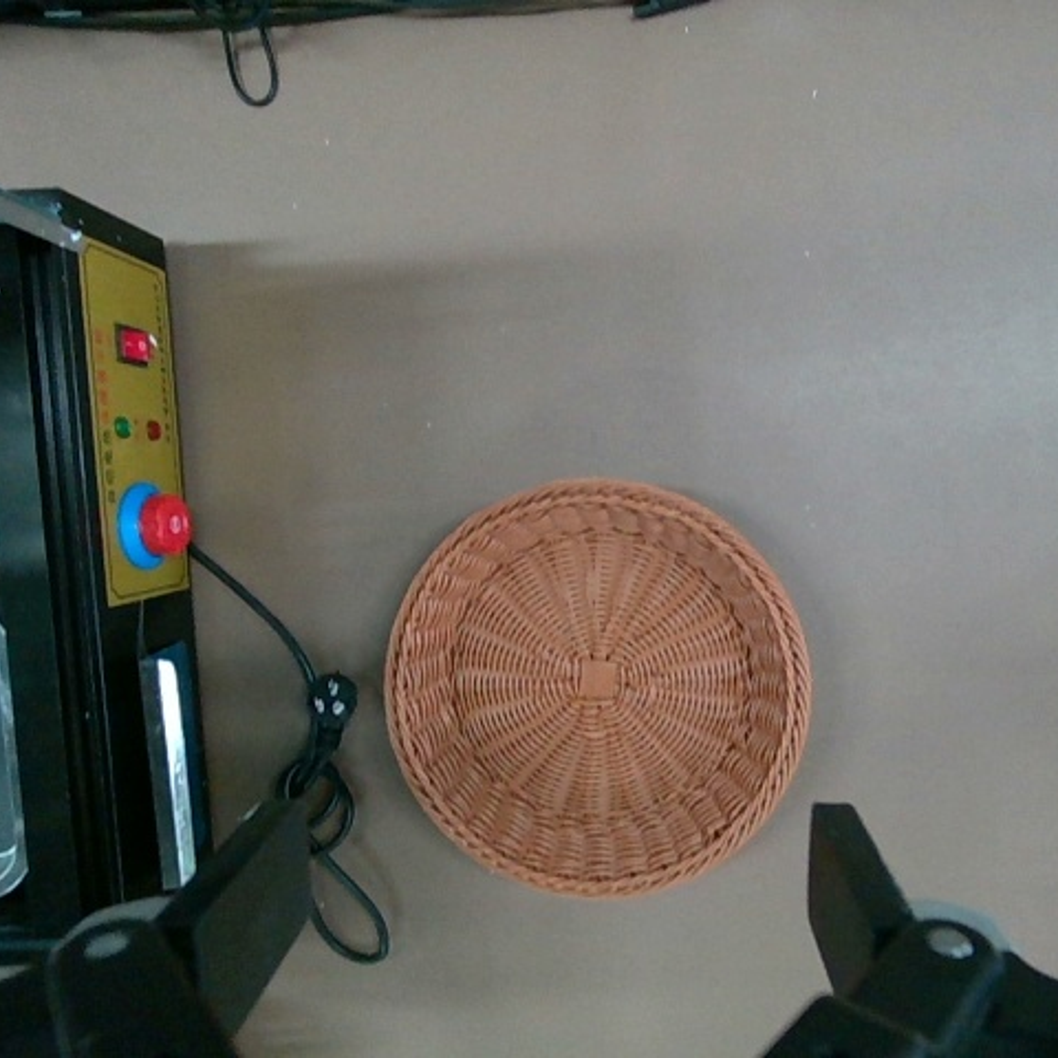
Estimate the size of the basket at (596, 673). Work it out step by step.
Real span ≈ 28.9 cm
Edge pixels: (389, 688), (810, 688)
Span in pixels = 810 − 389 = 421 px
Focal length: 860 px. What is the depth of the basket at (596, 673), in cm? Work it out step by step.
Distance = focal length × real span / span in pixels = 860 × 28.9 / 421 = 59.0 cm
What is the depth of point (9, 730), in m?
0.530
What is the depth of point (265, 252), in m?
0.624
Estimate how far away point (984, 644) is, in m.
0.635
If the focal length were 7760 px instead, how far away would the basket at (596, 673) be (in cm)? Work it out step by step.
Distance = focal length × real span / span in pixels = 7760 × 28.9 / 421 = 532.7 cm
